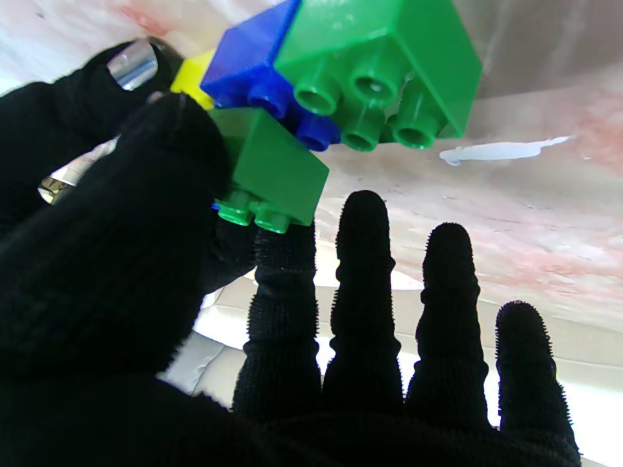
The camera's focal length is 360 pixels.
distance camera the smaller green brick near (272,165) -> 9.7 cm
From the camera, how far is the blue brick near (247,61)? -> 8.6 cm
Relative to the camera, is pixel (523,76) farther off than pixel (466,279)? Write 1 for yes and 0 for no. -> 0
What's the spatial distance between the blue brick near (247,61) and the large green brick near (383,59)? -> 3.6 cm
